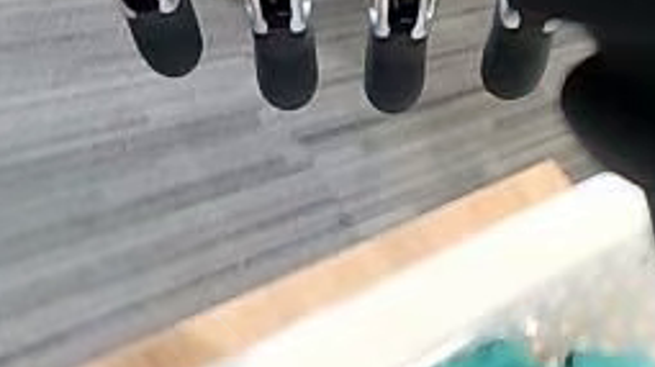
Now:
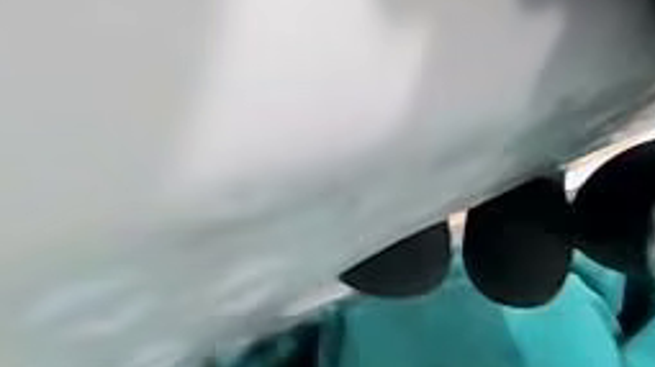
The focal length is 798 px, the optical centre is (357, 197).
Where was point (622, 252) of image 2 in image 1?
on the gripper
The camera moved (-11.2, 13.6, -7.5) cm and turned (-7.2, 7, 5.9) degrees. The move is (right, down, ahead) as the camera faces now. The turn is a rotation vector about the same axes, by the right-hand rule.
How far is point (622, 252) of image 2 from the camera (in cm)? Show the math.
Same point in image 1: it moves with the camera, so can't triangulate
Estimated depth: about 11.3 cm
